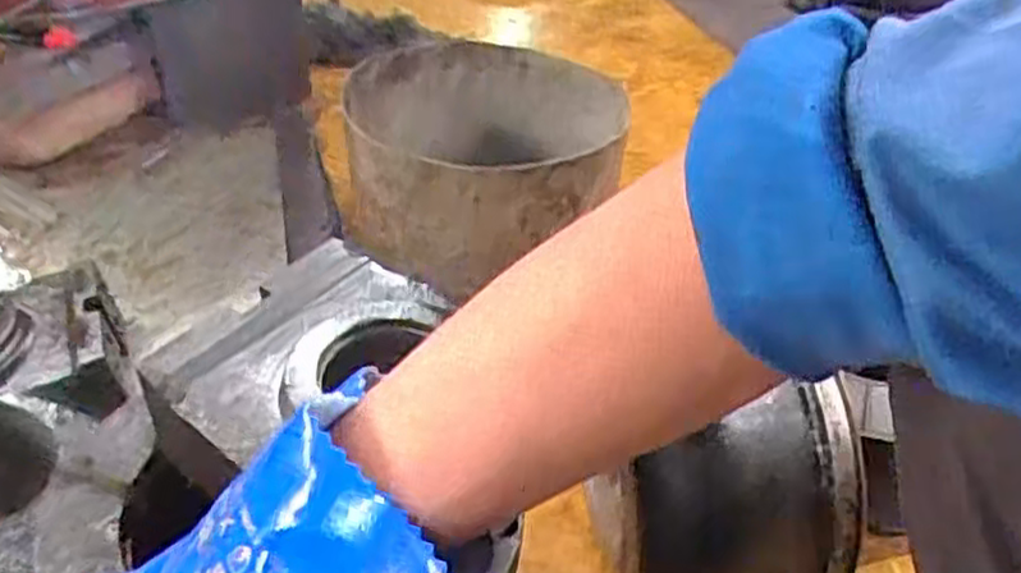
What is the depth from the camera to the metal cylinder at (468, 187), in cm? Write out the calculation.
Edges: (345, 136), (627, 136)
Real size parallel to the image plane ≈ 28.2 cm
Size in pixels = 627 − 345 = 282 px
Focal length ≈ 910 px
Depth = focal length × real size / size in pixels = 910 × 28.2 / 282 = 91.0 cm
